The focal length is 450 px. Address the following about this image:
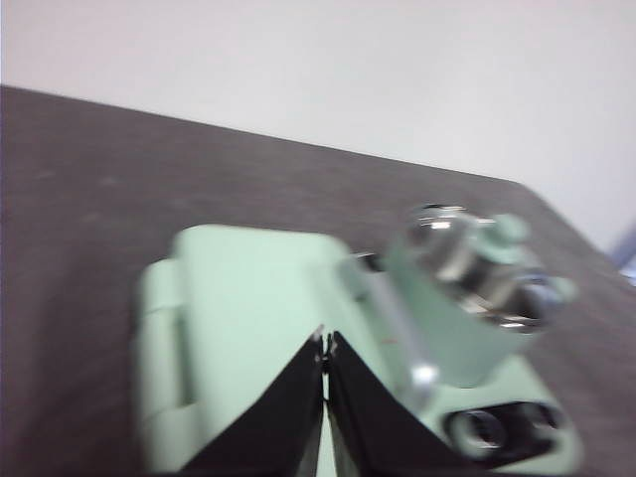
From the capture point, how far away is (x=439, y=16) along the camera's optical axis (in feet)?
2.453

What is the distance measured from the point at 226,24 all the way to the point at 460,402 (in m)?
0.571

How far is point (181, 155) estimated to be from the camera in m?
0.630

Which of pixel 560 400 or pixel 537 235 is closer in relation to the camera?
pixel 560 400

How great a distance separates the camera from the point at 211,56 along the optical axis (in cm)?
66.1

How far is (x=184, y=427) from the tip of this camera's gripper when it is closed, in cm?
18.1

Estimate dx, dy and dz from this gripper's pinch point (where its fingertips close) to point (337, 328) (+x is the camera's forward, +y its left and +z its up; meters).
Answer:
(0.231, -0.008, -0.041)

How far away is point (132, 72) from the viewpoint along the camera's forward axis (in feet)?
2.101

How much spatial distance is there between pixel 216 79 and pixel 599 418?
2.253 feet

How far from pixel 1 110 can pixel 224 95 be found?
29.3cm

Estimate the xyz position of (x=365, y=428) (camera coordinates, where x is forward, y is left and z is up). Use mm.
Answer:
(76, -7, -32)

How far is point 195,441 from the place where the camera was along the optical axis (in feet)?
0.849

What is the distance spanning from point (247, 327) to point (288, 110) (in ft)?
1.727

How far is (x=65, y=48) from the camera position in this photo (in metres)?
0.591

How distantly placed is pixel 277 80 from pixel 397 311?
19.99 inches

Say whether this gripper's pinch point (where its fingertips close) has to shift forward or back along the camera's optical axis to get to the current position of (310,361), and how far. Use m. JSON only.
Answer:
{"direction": "back", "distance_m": 0.021}

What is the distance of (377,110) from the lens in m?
0.829

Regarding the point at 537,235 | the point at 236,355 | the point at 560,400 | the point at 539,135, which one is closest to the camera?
the point at 236,355

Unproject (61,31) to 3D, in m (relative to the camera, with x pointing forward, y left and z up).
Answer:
(0.575, 0.336, 0.265)

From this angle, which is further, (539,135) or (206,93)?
(539,135)

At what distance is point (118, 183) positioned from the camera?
0.530m

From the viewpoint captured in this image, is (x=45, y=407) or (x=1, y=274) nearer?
(x=45, y=407)

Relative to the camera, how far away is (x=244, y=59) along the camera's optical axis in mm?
680

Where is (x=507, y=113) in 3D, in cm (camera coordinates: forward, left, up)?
(93.7, -37.5, 25.9)

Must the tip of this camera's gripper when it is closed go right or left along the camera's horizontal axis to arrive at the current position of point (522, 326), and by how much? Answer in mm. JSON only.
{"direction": "right", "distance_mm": 155}

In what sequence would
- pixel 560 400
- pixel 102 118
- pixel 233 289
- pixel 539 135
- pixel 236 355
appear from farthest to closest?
pixel 539 135 > pixel 102 118 > pixel 560 400 > pixel 233 289 > pixel 236 355

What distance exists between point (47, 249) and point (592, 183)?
124.5 cm
